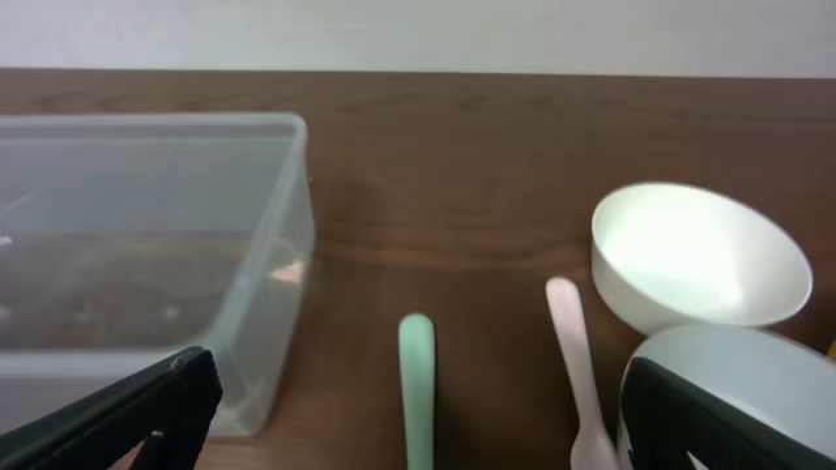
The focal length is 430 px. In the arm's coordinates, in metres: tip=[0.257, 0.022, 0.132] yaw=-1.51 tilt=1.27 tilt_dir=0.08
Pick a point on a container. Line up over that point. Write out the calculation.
Container: at (158, 221)
Where the gripper would land: below the picture
Error right in the picture: about -0.212 m
Error up in the picture: about 0.208 m
Picture right, in the arm's axes = (cos(yaw), sin(yaw)) = (cos(-1.51), sin(-1.51)) = (0.061, -0.998)
Picture up, in the arm's axes = (-sin(yaw), cos(yaw)) = (0.998, 0.061)
Move = error right * picture right + error up * picture up = -0.212 * (0.061, -0.998) + 0.208 * (0.998, 0.061) = (0.195, 0.224) m
New position = tip + move = (0.257, 0.022) + (0.195, 0.224) = (0.452, 0.246) m
Length of the move = sqrt(0.195^2 + 0.224^2) = 0.297 m
Lined up before the move (within 0.02 m)? 0.297 >= 0.02, so no
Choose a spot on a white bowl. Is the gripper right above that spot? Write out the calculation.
White bowl: at (698, 263)
Where the gripper would land: below the picture
Error right in the picture: about 0.199 m
Error up in the picture: about 0.168 m
Picture right, in the arm's axes = (cos(yaw), sin(yaw)) = (cos(-1.51), sin(-1.51)) = (0.061, -0.998)
Picture up, in the arm's axes = (-sin(yaw), cos(yaw)) = (0.998, 0.061)
Move = error right * picture right + error up * picture up = 0.199 * (0.061, -0.998) + 0.168 * (0.998, 0.061) = (0.180, -0.188) m
New position = tip + move = (0.257, 0.022) + (0.180, -0.188) = (0.437, -0.166) m
Length of the move = sqrt(0.180^2 + (-0.188)^2) = 0.260 m
Lined up (within 0.02 m)? 0.260 >= 0.02, so no
